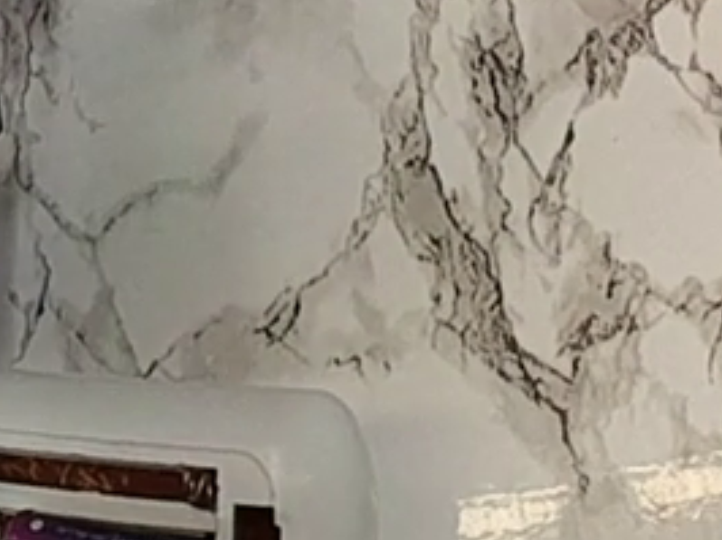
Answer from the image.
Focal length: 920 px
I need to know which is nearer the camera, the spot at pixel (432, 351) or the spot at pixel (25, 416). the spot at pixel (25, 416)
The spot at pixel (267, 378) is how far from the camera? 21.3 centimetres
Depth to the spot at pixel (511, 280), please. 20.4 centimetres
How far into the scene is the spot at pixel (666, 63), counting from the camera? 20.8 centimetres
